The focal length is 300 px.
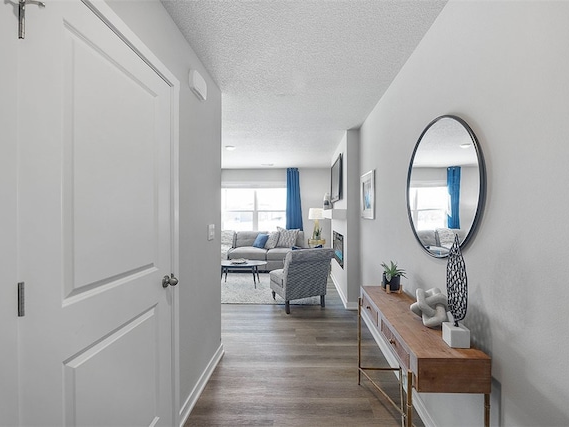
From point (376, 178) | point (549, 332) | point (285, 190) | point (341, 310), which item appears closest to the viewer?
point (549, 332)

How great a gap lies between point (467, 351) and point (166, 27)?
215 cm

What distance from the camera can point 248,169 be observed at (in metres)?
7.60

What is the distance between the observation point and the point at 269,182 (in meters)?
7.56

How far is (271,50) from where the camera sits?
2023 mm

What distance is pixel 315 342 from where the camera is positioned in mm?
2930

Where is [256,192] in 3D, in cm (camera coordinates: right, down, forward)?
(-71, -54, 762)

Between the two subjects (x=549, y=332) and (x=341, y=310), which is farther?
(x=341, y=310)

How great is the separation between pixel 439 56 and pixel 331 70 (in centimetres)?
84

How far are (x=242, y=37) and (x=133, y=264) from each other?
1510 millimetres

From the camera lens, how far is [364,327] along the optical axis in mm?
3339

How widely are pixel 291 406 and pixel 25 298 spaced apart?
175 cm

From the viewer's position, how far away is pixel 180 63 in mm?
1803

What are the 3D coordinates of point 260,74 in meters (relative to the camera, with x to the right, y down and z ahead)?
(-0.19, -1.12, 2.39)

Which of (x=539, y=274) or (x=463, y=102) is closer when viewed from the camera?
(x=539, y=274)

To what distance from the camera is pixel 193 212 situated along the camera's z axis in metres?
2.00

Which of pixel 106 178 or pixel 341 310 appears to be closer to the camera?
pixel 106 178

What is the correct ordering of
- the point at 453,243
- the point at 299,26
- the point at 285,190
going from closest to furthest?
the point at 453,243, the point at 299,26, the point at 285,190

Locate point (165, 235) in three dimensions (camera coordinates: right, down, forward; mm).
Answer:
(-613, 114, 1546)

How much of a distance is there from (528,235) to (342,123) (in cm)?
296

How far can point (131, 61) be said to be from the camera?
4.10ft

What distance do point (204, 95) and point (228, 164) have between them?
191 inches

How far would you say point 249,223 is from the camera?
7608 mm
